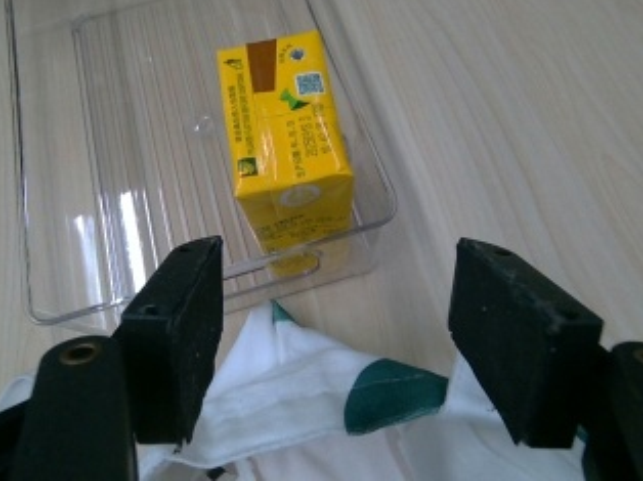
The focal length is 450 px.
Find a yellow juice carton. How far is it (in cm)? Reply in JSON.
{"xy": [289, 164], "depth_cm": 14.8}
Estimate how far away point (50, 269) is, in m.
0.27
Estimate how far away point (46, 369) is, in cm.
6.2
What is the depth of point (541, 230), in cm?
25.3
